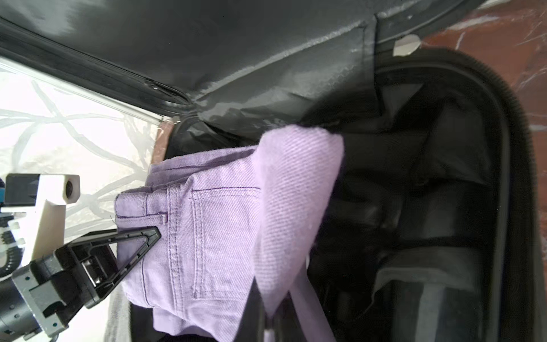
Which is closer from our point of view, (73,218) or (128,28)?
(128,28)

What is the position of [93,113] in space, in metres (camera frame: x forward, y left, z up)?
(0.578, 0.520, 0.166)

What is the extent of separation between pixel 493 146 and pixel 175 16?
214 millimetres

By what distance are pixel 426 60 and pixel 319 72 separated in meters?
0.067

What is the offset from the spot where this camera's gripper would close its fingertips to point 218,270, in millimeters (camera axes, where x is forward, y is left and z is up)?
(123, 53, -52)

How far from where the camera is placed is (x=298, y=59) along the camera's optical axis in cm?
16.4

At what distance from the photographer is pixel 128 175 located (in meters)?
0.651

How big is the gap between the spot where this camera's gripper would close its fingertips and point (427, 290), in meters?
0.101

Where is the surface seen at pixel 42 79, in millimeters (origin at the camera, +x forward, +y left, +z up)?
(494, 575, 226)

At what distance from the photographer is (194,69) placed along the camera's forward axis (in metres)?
0.217

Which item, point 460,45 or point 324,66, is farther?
point 460,45

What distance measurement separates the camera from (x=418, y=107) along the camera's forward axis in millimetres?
141

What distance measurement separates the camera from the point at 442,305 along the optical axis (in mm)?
107

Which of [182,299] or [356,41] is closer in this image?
[356,41]

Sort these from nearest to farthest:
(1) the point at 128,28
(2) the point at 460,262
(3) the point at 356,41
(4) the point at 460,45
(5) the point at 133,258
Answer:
(2) the point at 460,262 < (3) the point at 356,41 < (1) the point at 128,28 < (4) the point at 460,45 < (5) the point at 133,258

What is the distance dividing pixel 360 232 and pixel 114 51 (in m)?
0.299

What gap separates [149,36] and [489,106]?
24.2 centimetres

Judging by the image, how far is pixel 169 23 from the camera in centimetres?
15.5

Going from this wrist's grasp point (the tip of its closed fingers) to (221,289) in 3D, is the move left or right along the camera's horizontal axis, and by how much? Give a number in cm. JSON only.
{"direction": "left", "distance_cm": 5.0}

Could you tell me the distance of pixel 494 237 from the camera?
9.1cm

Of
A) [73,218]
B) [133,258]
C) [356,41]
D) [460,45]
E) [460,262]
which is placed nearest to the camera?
[460,262]

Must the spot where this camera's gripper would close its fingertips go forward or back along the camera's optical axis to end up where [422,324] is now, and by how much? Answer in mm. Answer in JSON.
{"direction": "forward", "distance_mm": 20}

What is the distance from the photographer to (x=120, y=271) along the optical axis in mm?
221

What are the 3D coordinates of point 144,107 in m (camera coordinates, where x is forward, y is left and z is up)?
(0.293, 0.184, 0.093)

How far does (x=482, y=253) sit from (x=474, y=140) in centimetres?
5.5

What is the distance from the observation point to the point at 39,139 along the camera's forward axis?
1.644 feet

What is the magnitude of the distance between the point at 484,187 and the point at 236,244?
198mm
